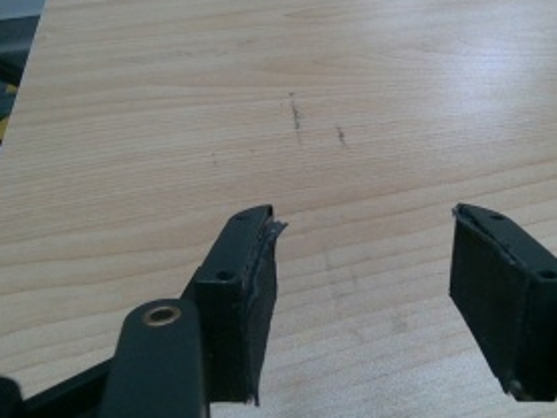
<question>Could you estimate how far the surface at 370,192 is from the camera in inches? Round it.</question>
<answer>8</answer>
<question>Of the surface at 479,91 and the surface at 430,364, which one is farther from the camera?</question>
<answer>surface at 479,91</answer>
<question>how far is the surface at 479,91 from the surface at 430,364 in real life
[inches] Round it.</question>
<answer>6</answer>
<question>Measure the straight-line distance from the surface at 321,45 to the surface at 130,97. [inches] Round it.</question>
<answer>5</answer>
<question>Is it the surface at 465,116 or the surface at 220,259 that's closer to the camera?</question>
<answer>surface at 220,259</answer>
